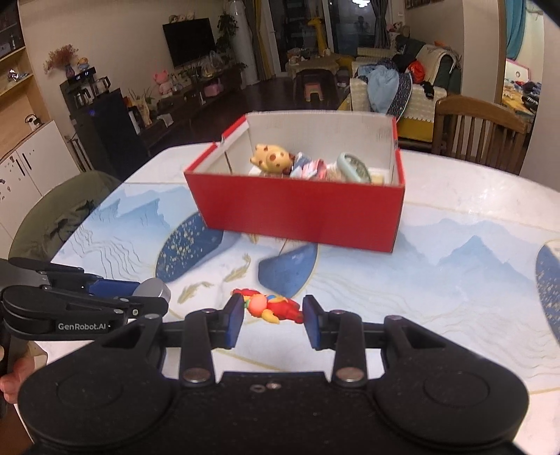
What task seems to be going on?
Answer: A gripper seems to be handling a small colorful toy near an open box of toys.
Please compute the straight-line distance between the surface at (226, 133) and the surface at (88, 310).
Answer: 369 mm
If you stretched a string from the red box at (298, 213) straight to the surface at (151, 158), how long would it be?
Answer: 2667 mm
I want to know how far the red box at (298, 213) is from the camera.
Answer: 318 mm
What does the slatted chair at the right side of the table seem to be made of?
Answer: Brown wood
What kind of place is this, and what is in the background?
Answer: It looks like a home interior, with a television and cabinets in the background.
